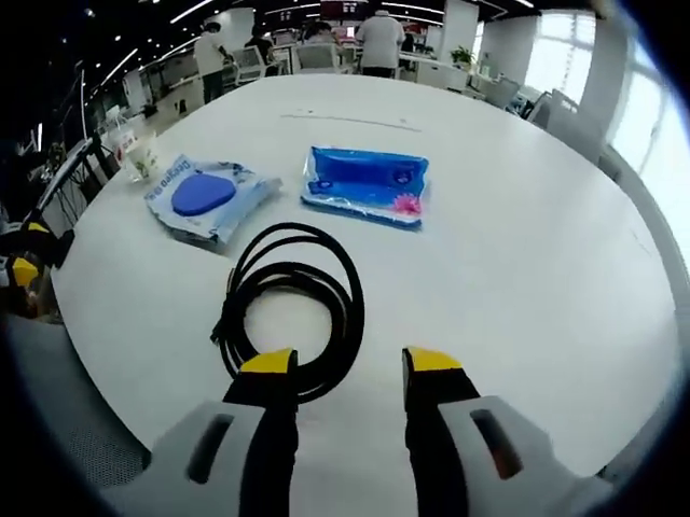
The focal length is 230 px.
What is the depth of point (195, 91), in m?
2.665
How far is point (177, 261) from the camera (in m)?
0.191
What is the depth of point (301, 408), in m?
0.125
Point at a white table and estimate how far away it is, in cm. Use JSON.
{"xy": [518, 248], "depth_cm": 21.3}
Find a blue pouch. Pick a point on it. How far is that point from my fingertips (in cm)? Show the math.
Where the fingertips would meet: at (367, 348), depth ≈ 12.8 cm
Blue pouch: at (364, 184), depth ≈ 24.7 cm
Forward = object depth - fingertip depth = 24.7 - 12.8 = 11.9 cm
Right of the fingertips ≈ 0.7 cm
Down from the fingertips ≈ -13.4 cm
Distance = sqrt(forward^2 + right^2 + down^2) = sqrt(11.9^2 + 0.7^2 + (-13.4)^2) = 17.9 cm
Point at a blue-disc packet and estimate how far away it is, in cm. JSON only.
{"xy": [205, 199], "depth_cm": 23.0}
